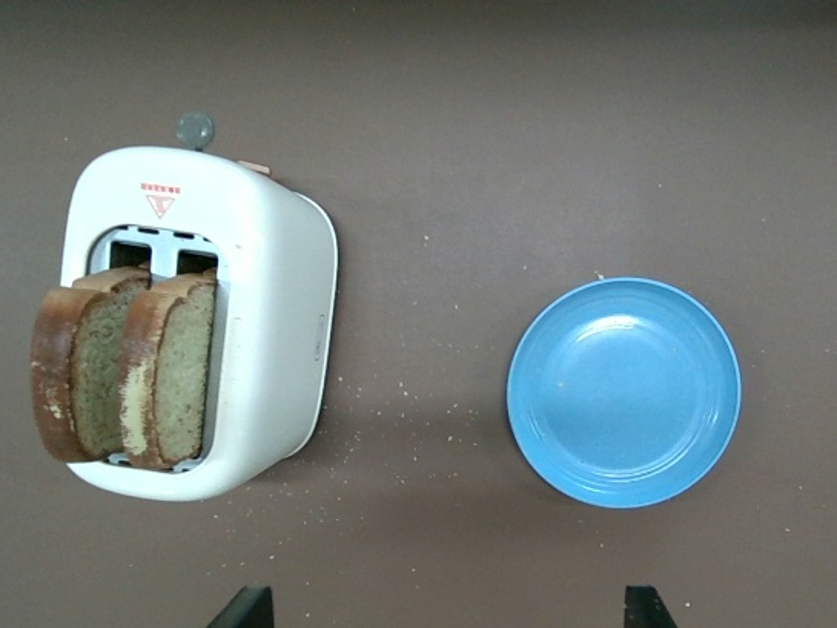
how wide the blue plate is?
The blue plate is roughly 7.8 inches across.
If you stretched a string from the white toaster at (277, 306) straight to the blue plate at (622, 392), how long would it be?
Going straight from the white toaster to the blue plate covers 11.7 inches.
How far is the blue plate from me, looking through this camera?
Looking through the camera, the blue plate is about 20.6 inches away.
